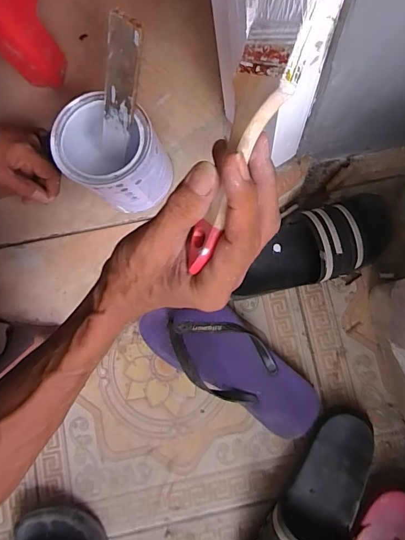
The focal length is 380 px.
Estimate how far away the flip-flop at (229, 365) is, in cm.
51.1
